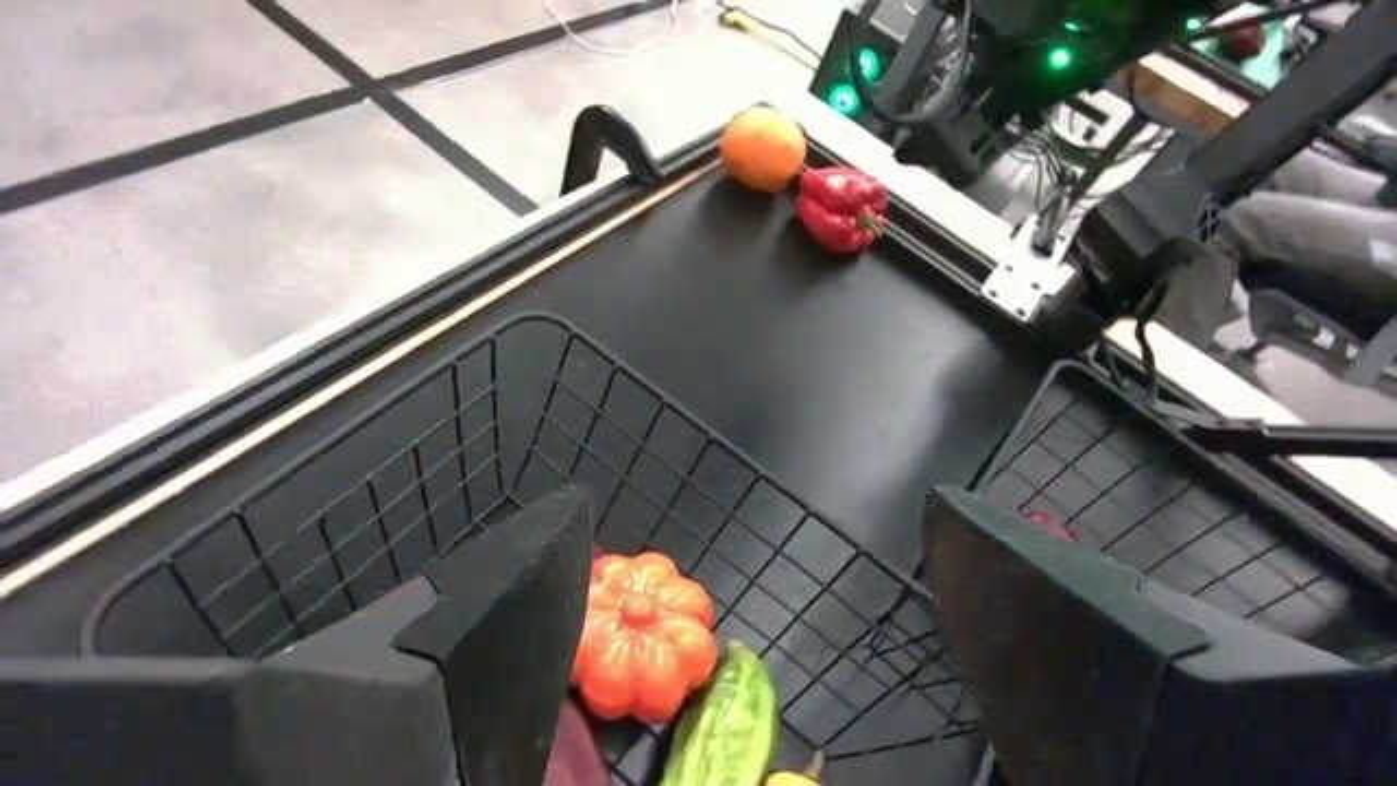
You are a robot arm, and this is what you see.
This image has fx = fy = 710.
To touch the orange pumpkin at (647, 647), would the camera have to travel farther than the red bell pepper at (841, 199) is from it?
No.

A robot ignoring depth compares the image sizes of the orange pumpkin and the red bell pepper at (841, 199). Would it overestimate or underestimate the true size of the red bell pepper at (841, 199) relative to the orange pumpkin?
Underestimate.

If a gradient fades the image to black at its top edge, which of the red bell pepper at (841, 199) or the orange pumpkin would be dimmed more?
The red bell pepper.

